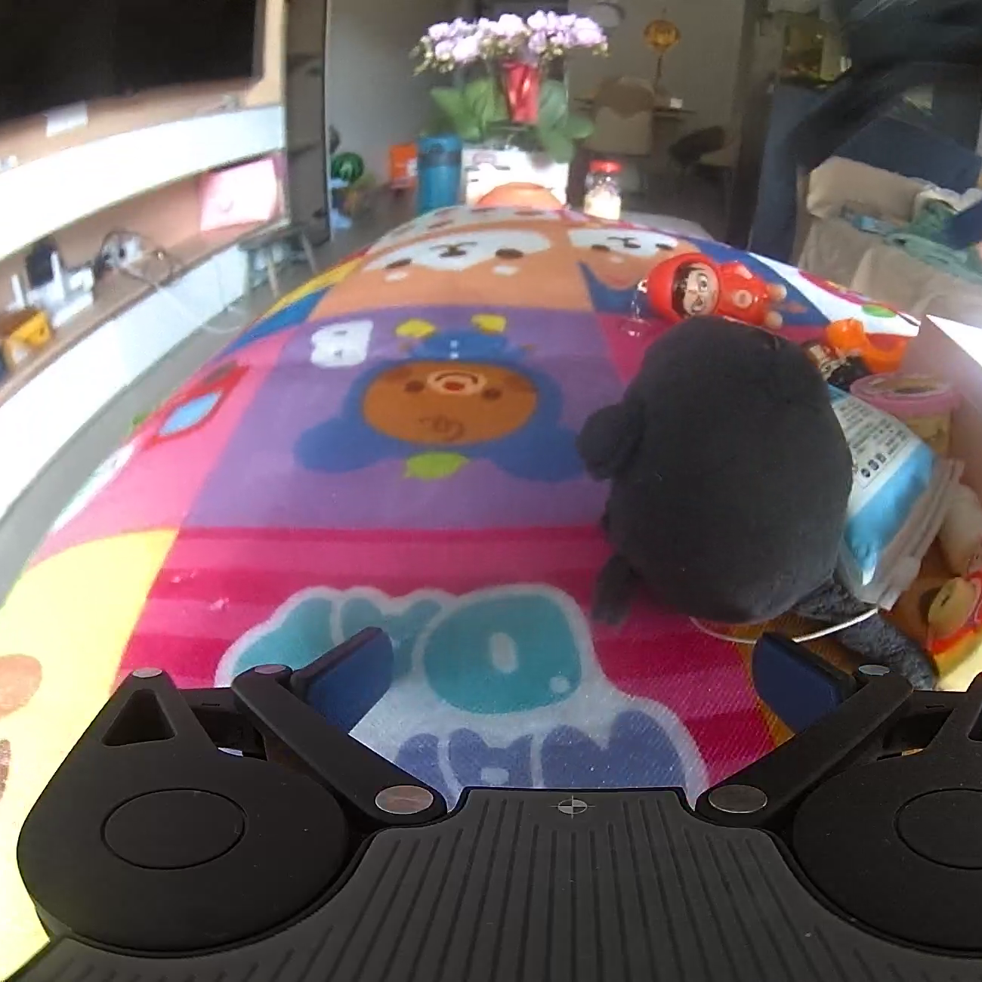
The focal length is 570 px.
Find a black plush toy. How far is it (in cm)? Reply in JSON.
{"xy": [721, 455], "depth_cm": 13.5}
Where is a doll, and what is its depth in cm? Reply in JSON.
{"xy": [687, 284], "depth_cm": 33.3}
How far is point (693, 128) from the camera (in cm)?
340.7
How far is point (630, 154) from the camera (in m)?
3.283
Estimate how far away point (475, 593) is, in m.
0.176
